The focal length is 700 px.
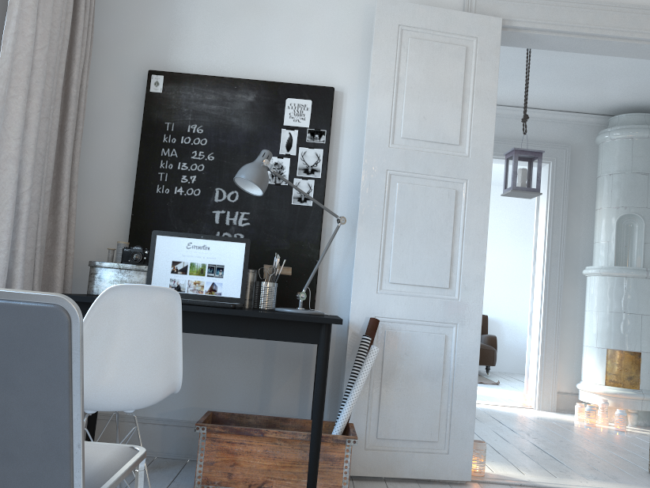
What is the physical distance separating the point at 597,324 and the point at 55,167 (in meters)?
4.76

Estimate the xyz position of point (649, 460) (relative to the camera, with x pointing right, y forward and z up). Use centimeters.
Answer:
(189, 409, -126)

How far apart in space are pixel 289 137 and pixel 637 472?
277 cm

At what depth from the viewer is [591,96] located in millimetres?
6137

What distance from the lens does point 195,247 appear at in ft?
10.4

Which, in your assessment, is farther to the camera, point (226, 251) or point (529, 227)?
point (529, 227)

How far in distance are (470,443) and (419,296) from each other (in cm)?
75

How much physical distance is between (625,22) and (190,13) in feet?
7.44

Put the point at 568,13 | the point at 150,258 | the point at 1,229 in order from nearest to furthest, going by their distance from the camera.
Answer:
the point at 1,229
the point at 150,258
the point at 568,13

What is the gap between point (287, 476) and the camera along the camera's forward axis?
113 inches

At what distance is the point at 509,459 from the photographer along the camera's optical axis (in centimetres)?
410

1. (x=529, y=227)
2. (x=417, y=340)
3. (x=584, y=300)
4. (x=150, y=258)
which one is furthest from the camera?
(x=529, y=227)

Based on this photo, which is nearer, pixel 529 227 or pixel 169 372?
pixel 169 372

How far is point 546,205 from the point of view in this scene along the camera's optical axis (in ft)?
21.8

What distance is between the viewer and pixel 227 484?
9.39 ft

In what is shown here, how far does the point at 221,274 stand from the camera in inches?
124

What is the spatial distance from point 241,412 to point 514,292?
25.6 feet

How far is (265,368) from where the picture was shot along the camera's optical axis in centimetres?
350

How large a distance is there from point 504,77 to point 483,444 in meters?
3.38

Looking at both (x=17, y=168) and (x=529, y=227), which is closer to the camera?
(x=17, y=168)

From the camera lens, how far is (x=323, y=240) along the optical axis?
11.7 ft

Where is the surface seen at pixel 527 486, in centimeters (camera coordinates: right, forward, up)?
(101, 348, -120)

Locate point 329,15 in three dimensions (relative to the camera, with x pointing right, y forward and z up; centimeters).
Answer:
(2, 365, 119)
